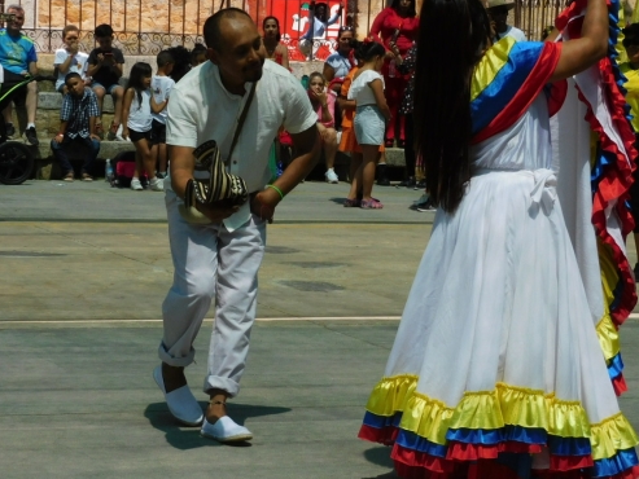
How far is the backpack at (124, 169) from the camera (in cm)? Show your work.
Edge pixels: (123, 151), (123, 187)
True span ≈ 38.0 cm
Apparent span = 187 − 151 = 36 px
Focal length ≈ 1550 px
Distance = focal length × true span / apparent span = 1550 × 38.0 / 36 = 1636.1 cm
